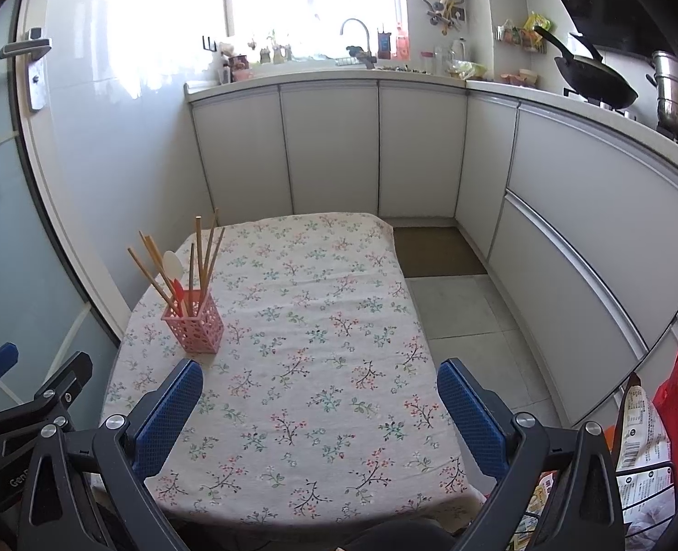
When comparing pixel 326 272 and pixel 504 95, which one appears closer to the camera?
pixel 326 272

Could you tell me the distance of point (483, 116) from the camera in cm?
89.3

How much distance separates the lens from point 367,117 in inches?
41.11

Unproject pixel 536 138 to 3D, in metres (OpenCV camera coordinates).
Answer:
(0.601, -0.410, 0.614)

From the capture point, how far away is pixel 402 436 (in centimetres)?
35.1

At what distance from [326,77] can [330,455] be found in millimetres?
1195

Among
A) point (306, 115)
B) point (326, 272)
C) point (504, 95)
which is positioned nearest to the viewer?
point (326, 272)

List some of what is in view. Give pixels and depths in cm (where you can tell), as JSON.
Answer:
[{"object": "flowered tablecloth", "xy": [312, 338], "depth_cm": 49.9}, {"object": "white spoon", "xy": [173, 264], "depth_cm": 41.0}, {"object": "red utensil", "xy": [178, 290], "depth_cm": 44.3}, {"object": "wok", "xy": [595, 79]}, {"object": "pink perforated utensil holder", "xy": [194, 320], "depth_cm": 40.3}]

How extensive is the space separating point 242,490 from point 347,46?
5.698 feet

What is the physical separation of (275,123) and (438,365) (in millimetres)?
1108

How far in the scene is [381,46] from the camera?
4.039 feet

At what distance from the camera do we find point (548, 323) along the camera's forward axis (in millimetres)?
669

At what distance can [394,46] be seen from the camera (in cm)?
124.4

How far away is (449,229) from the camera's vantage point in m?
1.411

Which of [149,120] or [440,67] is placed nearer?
[149,120]

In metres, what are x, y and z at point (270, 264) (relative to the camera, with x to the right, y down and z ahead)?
(-0.168, -0.028, 0.679)

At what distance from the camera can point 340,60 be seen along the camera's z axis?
1175 mm

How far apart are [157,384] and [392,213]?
1214mm
